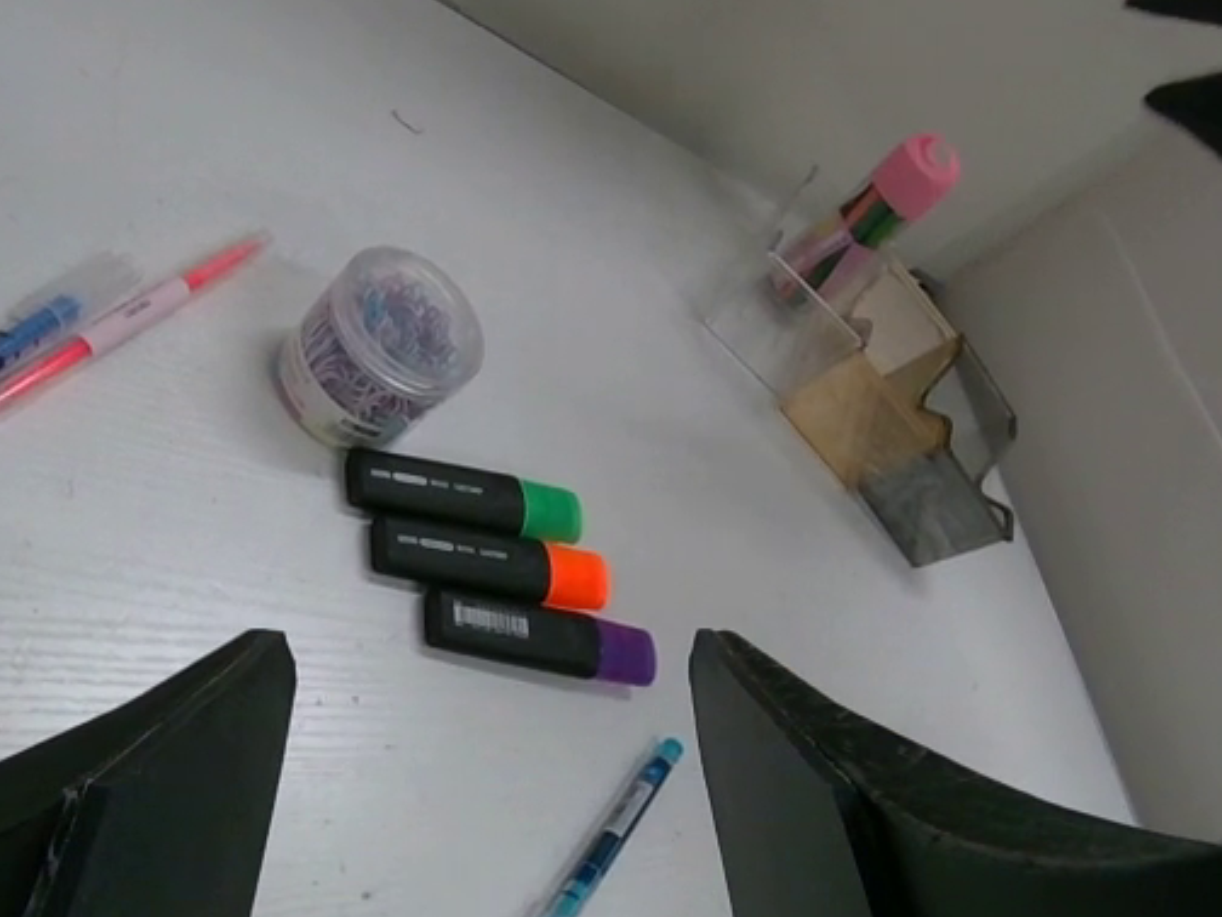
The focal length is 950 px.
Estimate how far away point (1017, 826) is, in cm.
7.0
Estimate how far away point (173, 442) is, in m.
0.313
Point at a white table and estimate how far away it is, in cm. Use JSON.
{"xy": [107, 605], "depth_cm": 27.7}
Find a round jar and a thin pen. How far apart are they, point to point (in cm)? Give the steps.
Round jar: at (379, 345), depth ≈ 32.6 cm
Thin pen: at (580, 881), depth ≈ 33.7 cm
Difference across the image ≈ 20.1 cm
Depth difference = 33.7 - 32.6 = 1.1 cm
Straight-line distance = sqrt(difference across the image^2 + depth difference^2) = sqrt(20.1^2 + 1.1^2) = 20.1 cm
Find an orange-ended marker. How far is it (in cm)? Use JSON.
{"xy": [483, 559], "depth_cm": 36.1}
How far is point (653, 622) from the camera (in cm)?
43.1
